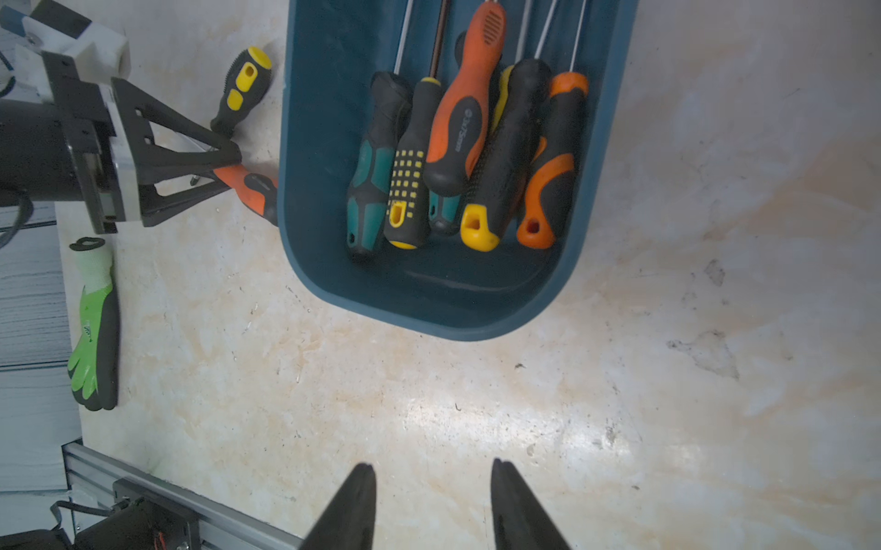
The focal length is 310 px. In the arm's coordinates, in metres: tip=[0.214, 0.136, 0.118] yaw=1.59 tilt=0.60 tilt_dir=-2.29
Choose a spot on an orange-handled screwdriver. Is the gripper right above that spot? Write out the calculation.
Orange-handled screwdriver: pixel (460, 124)
Spot straight below the gripper: (515, 366)
Gap right in the picture ≈ -0.016 m
Gap up in the picture ≈ 0.118 m
Picture right, in the arm's axes = (cos(yaw), sin(yaw)) = (cos(1.59), sin(1.59)) = (-0.019, 1.000)
Picture up, in the arm's axes = (-sin(yaw), cos(yaw)) = (-1.000, -0.019)
Move = gap right · picture right + gap up · picture up = -0.016 · (-0.019, 1.000) + 0.118 · (-1.000, -0.019) = (-0.118, -0.018) m
New position = tip + move = (0.214, 0.136) + (-0.118, -0.018) = (0.096, 0.118) m
Distance to move = √((-0.118)² + (-0.018)²) = 0.119 m
Lined up (within 0.02 m)? 0.119 ≥ 0.02, so no
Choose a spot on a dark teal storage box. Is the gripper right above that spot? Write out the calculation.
Dark teal storage box: pixel (448, 291)
Spot straight below the gripper: (515, 366)
Gap right in the picture ≈ -0.040 m
Gap up in the picture ≈ 0.043 m
Picture right, in the arm's axes = (cos(yaw), sin(yaw)) = (cos(1.59), sin(1.59)) = (-0.019, 1.000)
Picture up, in the arm's axes = (-sin(yaw), cos(yaw)) = (-1.000, -0.019)
Move = gap right · picture right + gap up · picture up = -0.040 · (-0.019, 1.000) + 0.043 · (-1.000, -0.019) = (-0.042, -0.041) m
New position = tip + move = (0.214, 0.136) + (-0.042, -0.041) = (0.172, 0.095) m
Distance to move = √((-0.042)² + (-0.041)²) = 0.059 m
Lined up (within 0.02 m)? 0.059 ≥ 0.02, so no
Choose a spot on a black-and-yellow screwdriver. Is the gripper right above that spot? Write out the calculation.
Black-and-yellow screwdriver: pixel (500, 178)
Spot straight below the gripper: (515, 366)
Gap right in the picture ≈ 0.000 m
Gap up in the picture ≈ 0.096 m
Picture right, in the arm's axes = (cos(yaw), sin(yaw)) = (cos(1.59), sin(1.59)) = (-0.019, 1.000)
Picture up, in the arm's axes = (-sin(yaw), cos(yaw)) = (-1.000, -0.019)
Move = gap right · picture right + gap up · picture up = 0.000 · (-0.019, 1.000) + 0.096 · (-1.000, -0.019) = (-0.096, -0.002) m
New position = tip + move = (0.214, 0.136) + (-0.096, -0.002) = (0.118, 0.134) m
Distance to move = √((-0.096)² + (-0.002)²) = 0.096 m
Lined up (within 0.02 m)? 0.096 ≥ 0.02, so no
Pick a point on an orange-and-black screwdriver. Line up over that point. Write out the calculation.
Orange-and-black screwdriver: pixel (552, 170)
Spot straight below the gripper: (515, 366)
Gap right in the picture ≈ 0.022 m
Gap up in the picture ≈ 0.102 m
Picture right, in the arm's axes = (cos(yaw), sin(yaw)) = (cos(1.59), sin(1.59)) = (-0.019, 1.000)
Picture up, in the arm's axes = (-sin(yaw), cos(yaw)) = (-1.000, -0.019)
Move = gap right · picture right + gap up · picture up = 0.022 · (-0.019, 1.000) + 0.102 · (-1.000, -0.019) = (-0.102, 0.020) m
New position = tip + move = (0.214, 0.136) + (-0.102, 0.020) = (0.112, 0.156) m
Distance to move = √((-0.102)² + 0.020²) = 0.104 m
Lined up already (within 0.02 m)? 0.104 ≥ 0.02, so no
